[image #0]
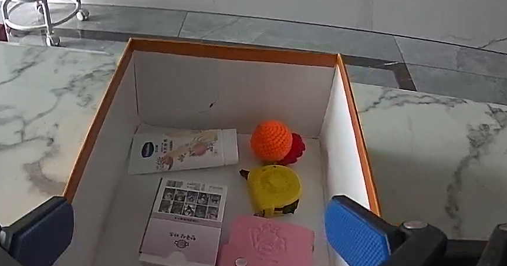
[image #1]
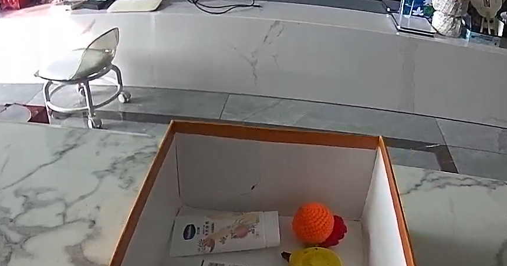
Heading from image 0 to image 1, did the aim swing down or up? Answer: Up.
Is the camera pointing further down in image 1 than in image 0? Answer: No.
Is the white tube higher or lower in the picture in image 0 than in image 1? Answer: Higher.
